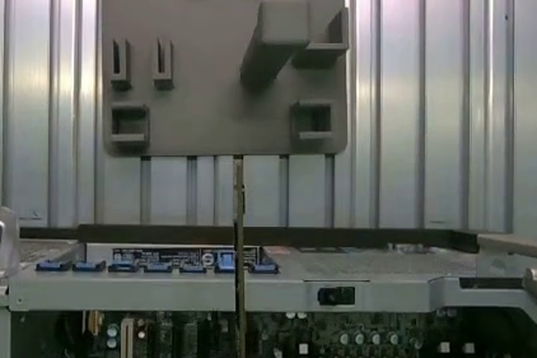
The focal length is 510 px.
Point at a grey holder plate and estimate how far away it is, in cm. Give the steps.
Position in the image: (208, 77)
Edges: (102, 24), (348, 22)
Apparent span = sqrt((348 - 102)^2 + (24 - 22)^2) = 246 px
Real span ≈ 20.3 cm
Distance = focal length * real span / apparent span = 510 * 20.3 / 246 = 42.1 cm
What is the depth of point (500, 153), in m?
0.437
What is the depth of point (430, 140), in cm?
43.7
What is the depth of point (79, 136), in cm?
43.3
